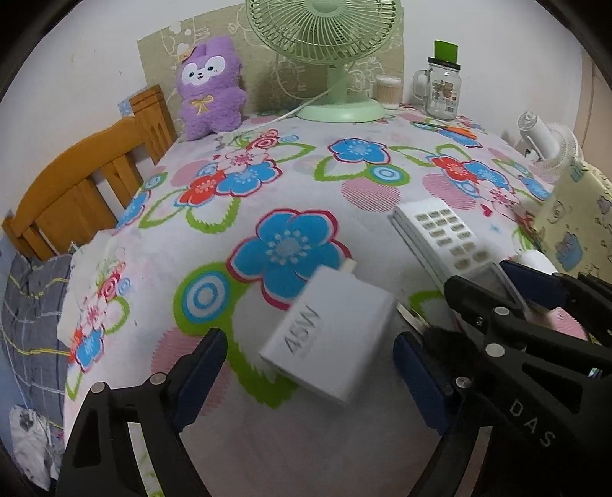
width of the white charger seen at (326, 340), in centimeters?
4.3 cm
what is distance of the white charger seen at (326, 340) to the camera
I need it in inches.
3.8 in
